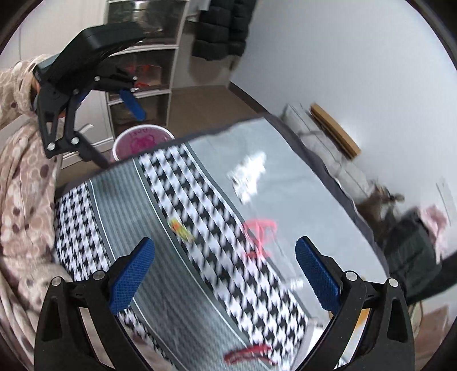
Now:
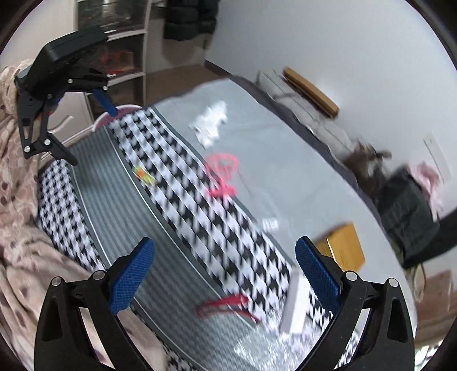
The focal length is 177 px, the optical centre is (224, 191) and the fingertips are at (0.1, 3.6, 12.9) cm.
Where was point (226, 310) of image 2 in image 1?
[249, 357]
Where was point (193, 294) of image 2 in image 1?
[223, 343]
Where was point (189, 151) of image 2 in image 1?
[226, 205]
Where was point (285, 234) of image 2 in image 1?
[307, 290]
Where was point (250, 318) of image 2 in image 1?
[268, 362]
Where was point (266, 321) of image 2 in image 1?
[280, 364]
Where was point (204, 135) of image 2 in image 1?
[242, 189]
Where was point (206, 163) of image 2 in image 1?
[244, 222]
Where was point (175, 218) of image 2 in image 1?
[212, 278]
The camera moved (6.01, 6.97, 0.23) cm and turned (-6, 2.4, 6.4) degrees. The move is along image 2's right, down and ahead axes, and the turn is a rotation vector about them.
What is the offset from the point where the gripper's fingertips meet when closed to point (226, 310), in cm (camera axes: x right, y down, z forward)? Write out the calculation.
Match in image 1: (249, 357)
Lens distortion: too large to triangulate
Depth ≈ 22.0 cm
Right of the camera ≈ 0.3 cm
Down from the camera ≈ 17.8 cm
Offset = (right, down, depth) - fingertips = (0.3, 17.8, 22.0) - (0.1, 3.6, 12.9) = (0.2, 14.2, 9.1) cm
Between the fingers? no
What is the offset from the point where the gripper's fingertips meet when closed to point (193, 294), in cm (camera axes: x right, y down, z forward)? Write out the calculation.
Match in image 1: (223, 343)
Lens distortion: too large to triangulate
Depth ≈ 22.0 cm
Right of the camera ≈ -4.4 cm
Down from the camera ≈ 14.9 cm
Offset = (right, down, depth) - fingertips = (-4.4, 14.9, 22.0) - (0.1, 3.6, 12.9) = (-4.5, 11.3, 9.1) cm
Between the fingers? no
